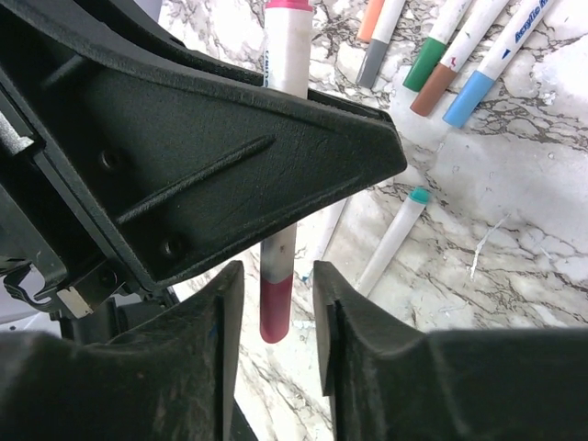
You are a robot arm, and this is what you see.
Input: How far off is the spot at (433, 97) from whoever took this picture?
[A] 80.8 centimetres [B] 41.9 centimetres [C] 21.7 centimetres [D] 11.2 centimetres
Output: C
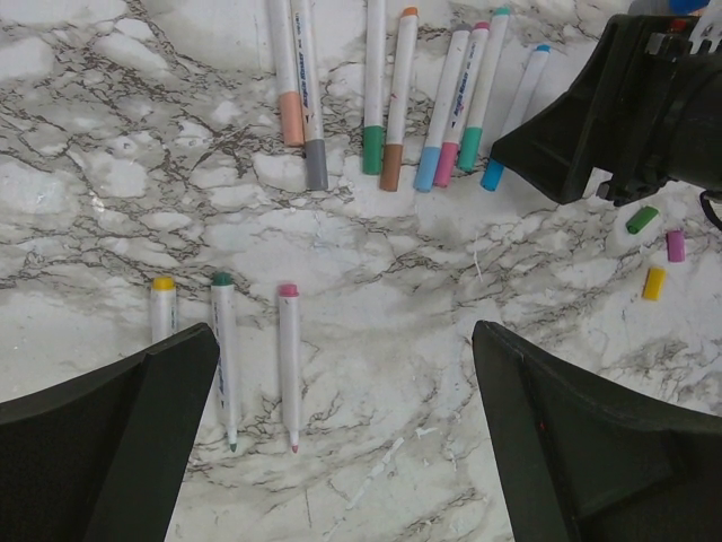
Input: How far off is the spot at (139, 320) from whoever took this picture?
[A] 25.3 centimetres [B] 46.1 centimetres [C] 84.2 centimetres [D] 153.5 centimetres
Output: A
